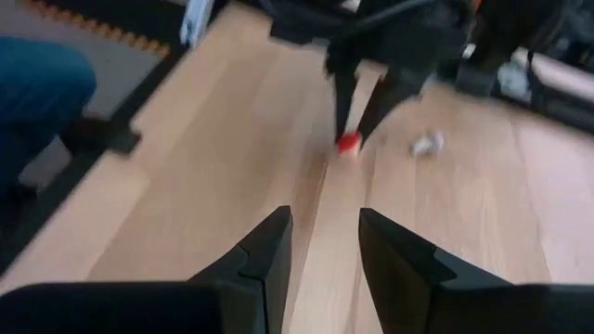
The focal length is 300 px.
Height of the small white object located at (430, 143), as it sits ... 2 cm
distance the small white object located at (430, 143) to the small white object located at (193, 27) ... 30 cm
